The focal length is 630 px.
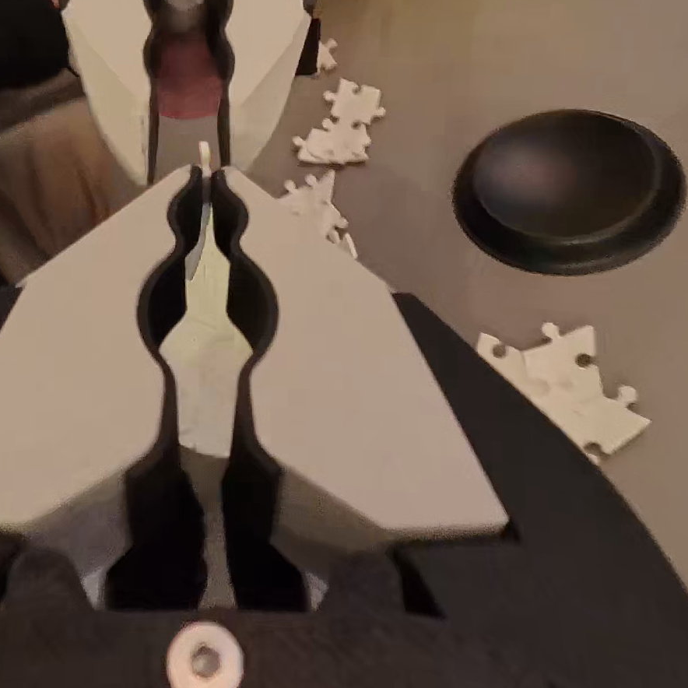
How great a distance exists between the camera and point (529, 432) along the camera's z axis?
8.3 cm

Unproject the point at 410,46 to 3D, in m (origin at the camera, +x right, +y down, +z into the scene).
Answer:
(0.039, -0.180, 0.371)

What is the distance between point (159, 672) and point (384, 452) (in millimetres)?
34

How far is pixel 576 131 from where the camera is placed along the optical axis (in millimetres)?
305

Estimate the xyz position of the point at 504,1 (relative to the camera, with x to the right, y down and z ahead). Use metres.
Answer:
(0.092, -0.201, 0.368)

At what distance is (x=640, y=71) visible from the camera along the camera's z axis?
12.81 inches

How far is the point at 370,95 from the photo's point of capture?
35.8 centimetres

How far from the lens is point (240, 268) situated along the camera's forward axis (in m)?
0.100

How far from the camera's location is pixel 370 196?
1.095 ft

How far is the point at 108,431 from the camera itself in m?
0.072

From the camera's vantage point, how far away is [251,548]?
0.276 m

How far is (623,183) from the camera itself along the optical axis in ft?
0.951

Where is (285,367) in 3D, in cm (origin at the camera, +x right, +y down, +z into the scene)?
(-0.8, 0.3, 8.4)
